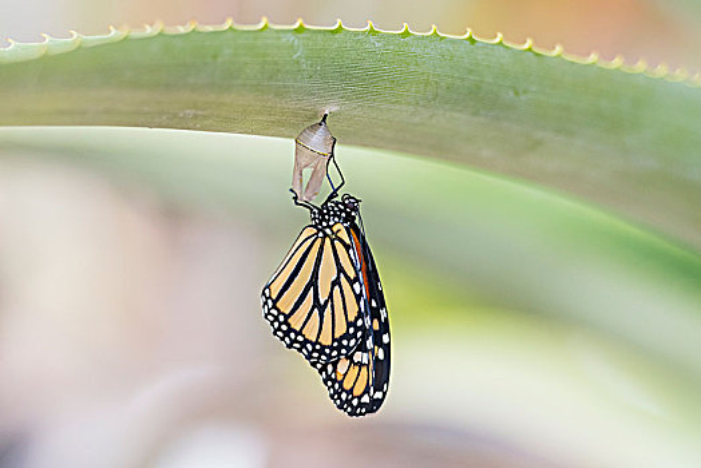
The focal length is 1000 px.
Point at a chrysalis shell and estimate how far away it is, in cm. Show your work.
Location: (312, 158)
Endpoints: (303, 199), (324, 115)
Size in the image = √((324 - 303)² + (199 - 115)²) = 87 px
True size ≈ 2.3 cm
Distance = focal length × true size / size in the image = 1000 × 2.3 / 87 = 26.4 cm
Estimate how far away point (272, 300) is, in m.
0.334
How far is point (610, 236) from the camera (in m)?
0.354
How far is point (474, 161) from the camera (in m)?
0.290
